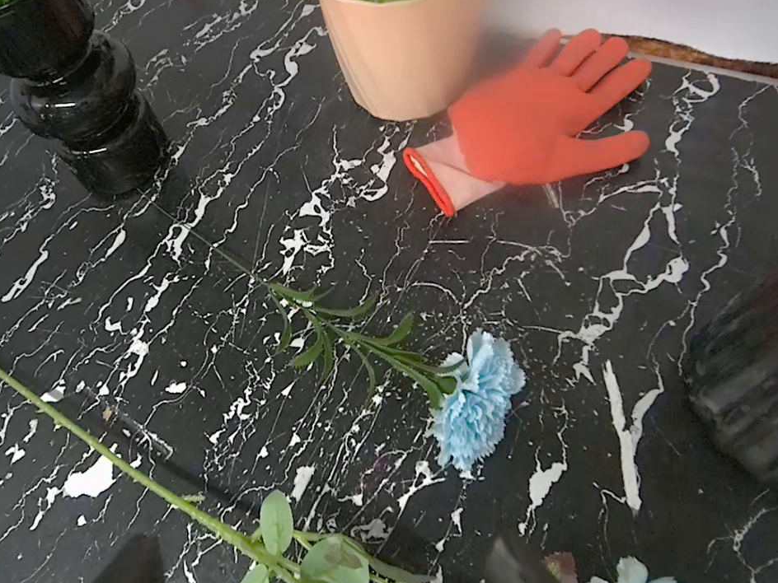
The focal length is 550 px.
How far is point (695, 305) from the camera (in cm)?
35.2
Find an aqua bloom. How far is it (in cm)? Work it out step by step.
Position in the image: (471, 420)
Edges: (445, 463), (499, 339)
Apparent size = √((499 − 445)² + (463 − 339)²) = 135 px
True size ≈ 7.1 cm
Depth = focal length × true size / apparent size = 550 × 7.1 / 135 = 28.9 cm
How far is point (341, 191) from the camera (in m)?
0.458
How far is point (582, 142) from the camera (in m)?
0.417
